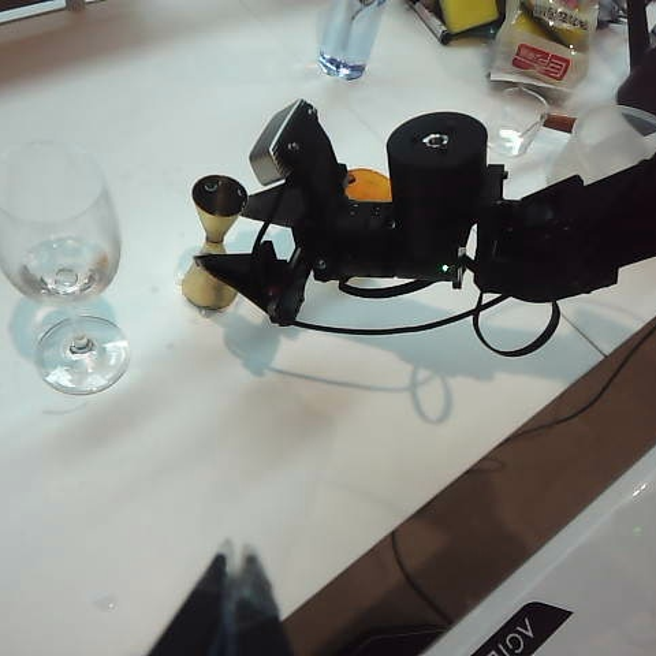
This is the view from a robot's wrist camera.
[request] left/right distance from the fingertips to the jigger at (212,243)
(in millimetres) Tell me briefly.
[reply] It comes to 64 mm left.
